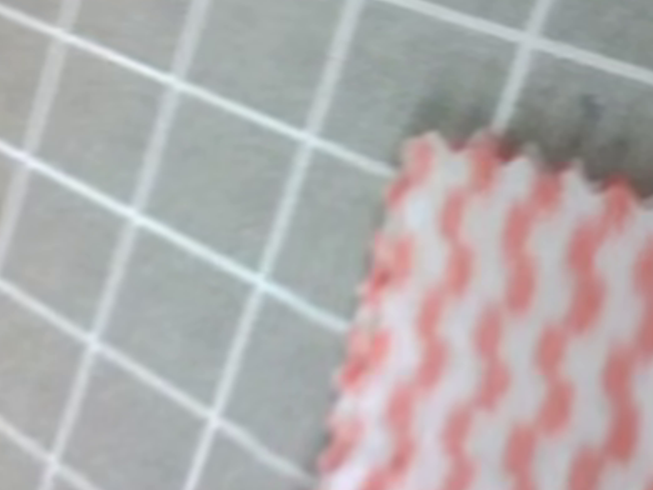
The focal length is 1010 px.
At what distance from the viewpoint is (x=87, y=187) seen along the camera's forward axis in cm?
29.4

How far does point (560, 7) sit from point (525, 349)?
73 millimetres

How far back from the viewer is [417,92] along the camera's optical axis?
235 millimetres

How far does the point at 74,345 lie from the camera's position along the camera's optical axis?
0.965ft

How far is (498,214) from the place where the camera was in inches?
8.69

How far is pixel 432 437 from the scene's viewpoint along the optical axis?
0.228 meters

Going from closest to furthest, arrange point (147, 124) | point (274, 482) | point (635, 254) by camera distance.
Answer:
point (635, 254)
point (274, 482)
point (147, 124)

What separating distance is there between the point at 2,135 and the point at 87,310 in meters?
0.065

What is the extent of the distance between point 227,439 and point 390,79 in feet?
0.330

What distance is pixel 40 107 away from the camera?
1.008 ft

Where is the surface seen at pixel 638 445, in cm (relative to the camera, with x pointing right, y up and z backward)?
(6.3, -4.0, -20.2)

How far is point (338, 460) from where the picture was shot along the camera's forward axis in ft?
0.793

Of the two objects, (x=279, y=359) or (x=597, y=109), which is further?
(x=279, y=359)

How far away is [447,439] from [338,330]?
1.49 inches

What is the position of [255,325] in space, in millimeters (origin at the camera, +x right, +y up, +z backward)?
(-18, -21, -258)

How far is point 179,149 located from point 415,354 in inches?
3.56

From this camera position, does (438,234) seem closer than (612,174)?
No

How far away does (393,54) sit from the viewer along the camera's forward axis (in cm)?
23.9

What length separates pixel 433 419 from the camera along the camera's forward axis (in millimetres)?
228

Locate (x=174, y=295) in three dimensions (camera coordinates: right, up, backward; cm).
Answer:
(-4.1, -1.4, -27.4)

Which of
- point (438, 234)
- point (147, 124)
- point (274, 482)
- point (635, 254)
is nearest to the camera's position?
point (635, 254)

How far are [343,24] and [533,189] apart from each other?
0.065 meters

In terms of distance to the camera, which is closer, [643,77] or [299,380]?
[643,77]
